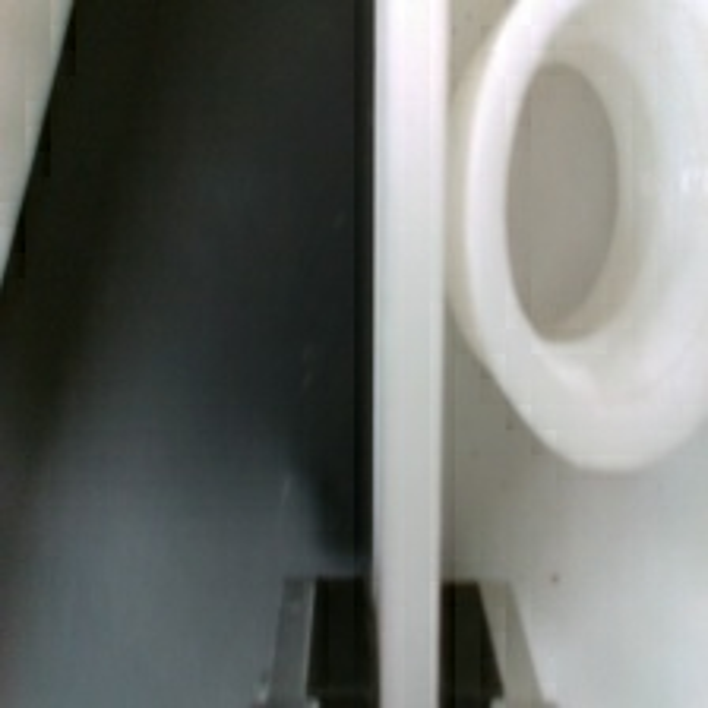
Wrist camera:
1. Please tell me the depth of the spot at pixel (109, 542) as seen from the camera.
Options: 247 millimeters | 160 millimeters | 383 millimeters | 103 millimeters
103 millimeters
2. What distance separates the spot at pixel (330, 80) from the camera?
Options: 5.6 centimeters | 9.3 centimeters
9.3 centimeters
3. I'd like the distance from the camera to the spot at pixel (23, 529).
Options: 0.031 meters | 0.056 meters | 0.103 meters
0.103 meters
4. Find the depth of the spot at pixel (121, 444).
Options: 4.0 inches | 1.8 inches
4.0 inches
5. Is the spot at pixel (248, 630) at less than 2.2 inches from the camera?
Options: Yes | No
No
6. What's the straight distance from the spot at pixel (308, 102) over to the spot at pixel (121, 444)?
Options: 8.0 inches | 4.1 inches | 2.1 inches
2.1 inches
